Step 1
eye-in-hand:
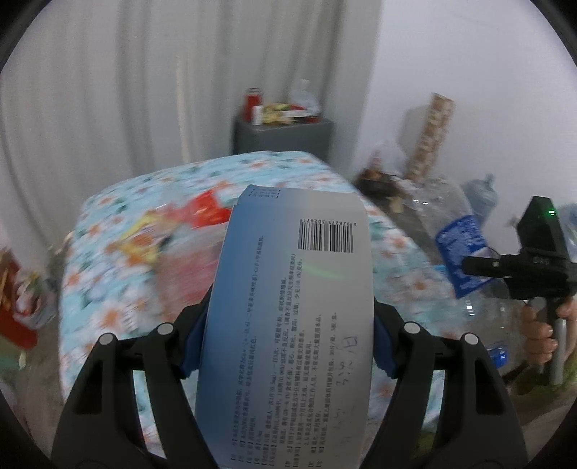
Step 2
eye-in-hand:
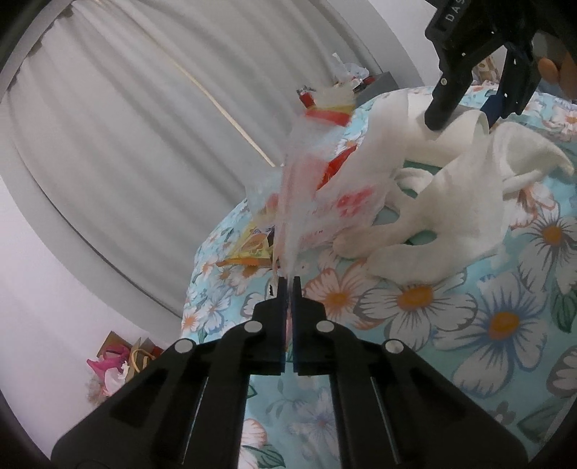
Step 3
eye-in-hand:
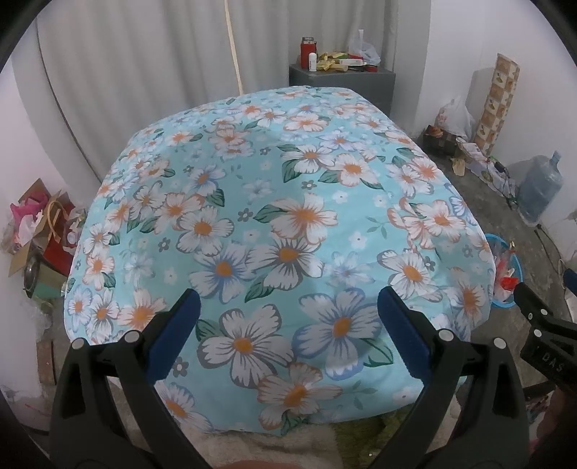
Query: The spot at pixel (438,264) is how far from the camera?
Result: About 0.190 meters
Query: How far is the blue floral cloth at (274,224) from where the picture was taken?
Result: About 0.227 meters
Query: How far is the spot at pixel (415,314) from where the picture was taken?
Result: About 0.079 meters
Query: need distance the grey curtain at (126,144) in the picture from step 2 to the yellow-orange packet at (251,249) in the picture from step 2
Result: About 1.065 meters
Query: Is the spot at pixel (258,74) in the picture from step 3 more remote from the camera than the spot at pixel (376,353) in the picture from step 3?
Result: Yes
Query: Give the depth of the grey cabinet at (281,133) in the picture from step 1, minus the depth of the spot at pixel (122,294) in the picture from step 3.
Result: 0.856 meters
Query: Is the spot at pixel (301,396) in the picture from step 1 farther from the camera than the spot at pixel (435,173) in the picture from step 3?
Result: No
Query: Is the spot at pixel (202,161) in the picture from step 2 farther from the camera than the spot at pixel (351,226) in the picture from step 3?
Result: Yes
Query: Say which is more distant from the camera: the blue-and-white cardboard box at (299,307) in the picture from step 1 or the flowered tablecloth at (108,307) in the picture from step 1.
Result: The flowered tablecloth
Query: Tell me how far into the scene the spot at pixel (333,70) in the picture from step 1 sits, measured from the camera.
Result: About 1.200 meters
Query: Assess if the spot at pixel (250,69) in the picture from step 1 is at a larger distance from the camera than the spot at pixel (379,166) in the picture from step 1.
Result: No
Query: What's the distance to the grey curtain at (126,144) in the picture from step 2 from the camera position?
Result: About 0.819 meters
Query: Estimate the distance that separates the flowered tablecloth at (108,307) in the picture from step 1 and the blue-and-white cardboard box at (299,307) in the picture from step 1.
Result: About 0.273 meters
